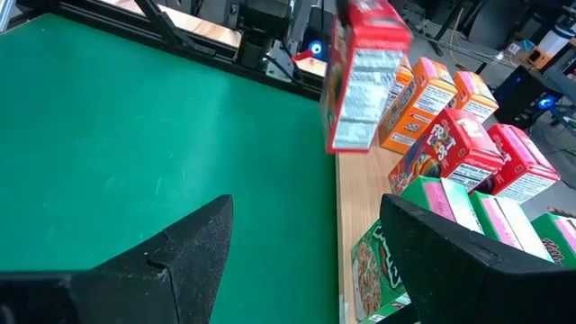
Is the separation between the orange box at x=427, y=95 and the tool tip below 700 millimeters? Answer yes or no.
yes
